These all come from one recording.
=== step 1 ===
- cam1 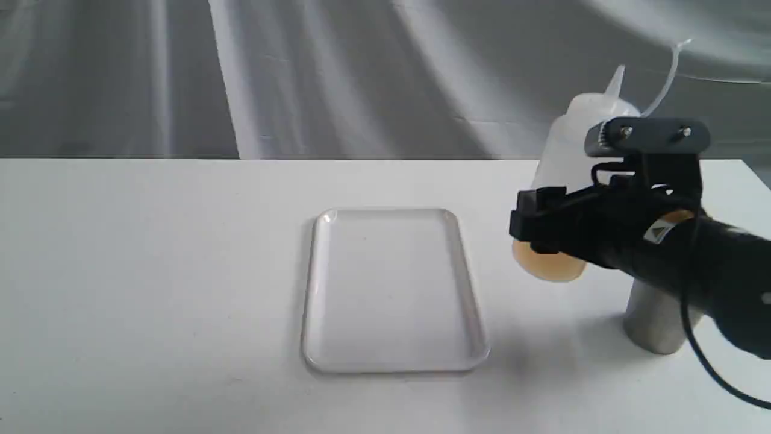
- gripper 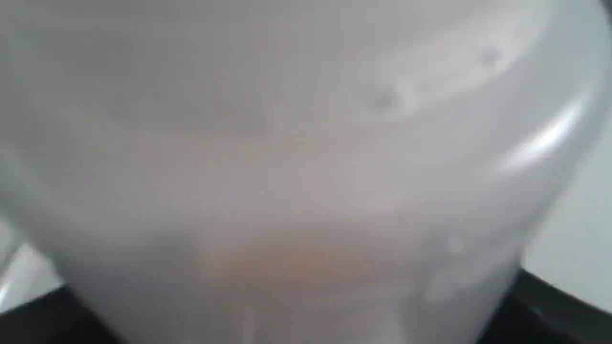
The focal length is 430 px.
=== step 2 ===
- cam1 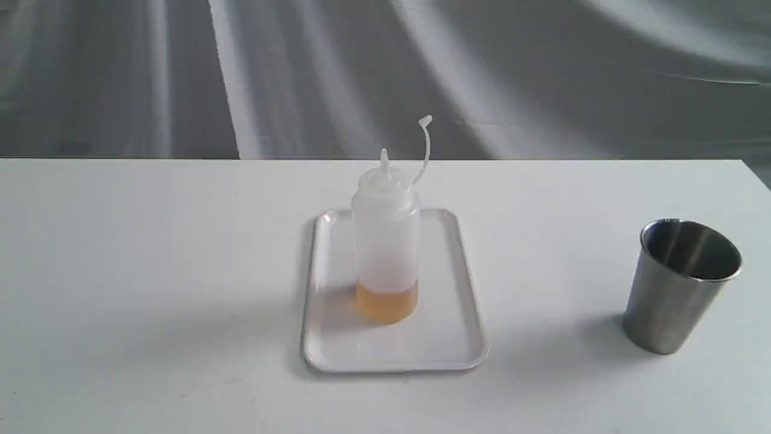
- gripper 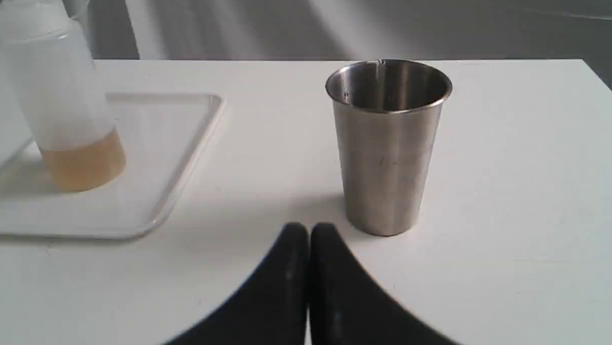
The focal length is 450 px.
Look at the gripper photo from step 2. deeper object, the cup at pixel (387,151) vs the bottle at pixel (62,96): the bottle
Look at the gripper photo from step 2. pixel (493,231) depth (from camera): 0.38 m
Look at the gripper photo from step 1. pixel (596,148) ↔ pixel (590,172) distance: 0.03 m
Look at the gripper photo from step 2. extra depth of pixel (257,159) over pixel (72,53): 0.09 m
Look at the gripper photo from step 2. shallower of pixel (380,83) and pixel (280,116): pixel (380,83)
